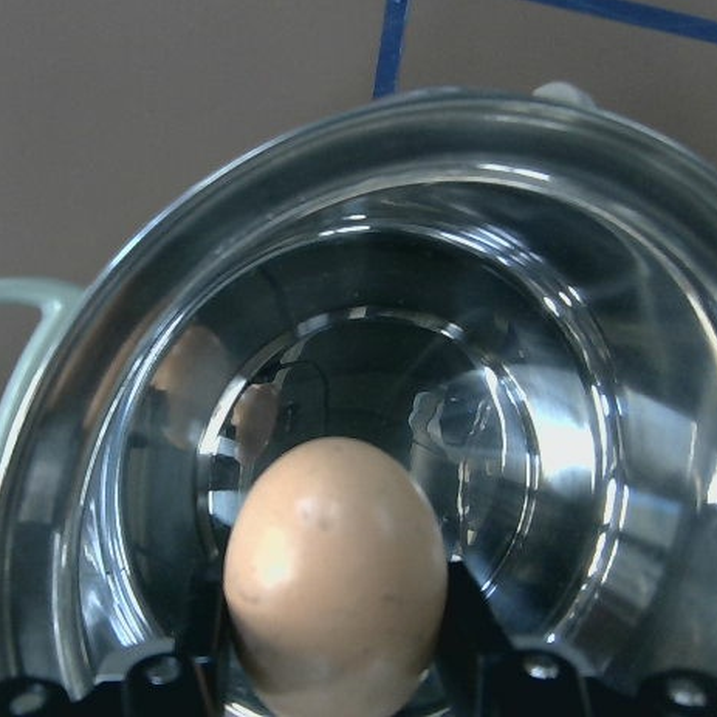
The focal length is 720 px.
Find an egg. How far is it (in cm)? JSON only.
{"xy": [336, 569], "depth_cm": 12.1}
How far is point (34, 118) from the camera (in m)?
0.283
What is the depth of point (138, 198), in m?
0.291
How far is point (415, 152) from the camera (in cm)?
18.1
